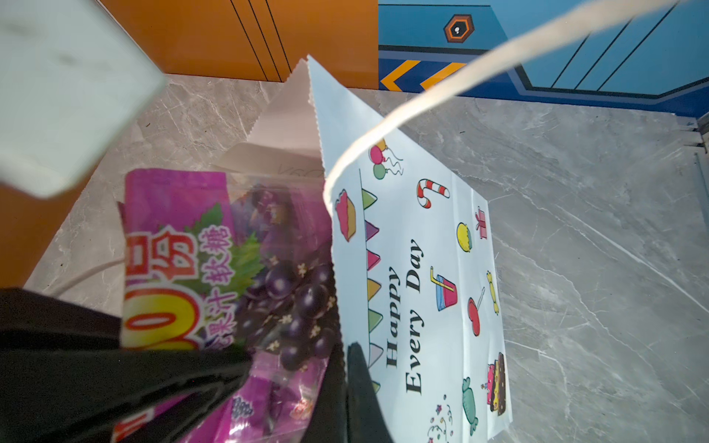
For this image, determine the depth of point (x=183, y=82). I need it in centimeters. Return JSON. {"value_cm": 62.1}
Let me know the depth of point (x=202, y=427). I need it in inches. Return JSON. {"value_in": 4.3}
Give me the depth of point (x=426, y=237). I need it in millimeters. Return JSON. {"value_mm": 169}
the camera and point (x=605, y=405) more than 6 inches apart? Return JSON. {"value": true}
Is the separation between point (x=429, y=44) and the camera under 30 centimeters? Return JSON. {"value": false}
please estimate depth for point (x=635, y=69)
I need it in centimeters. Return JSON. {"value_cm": 40.2}
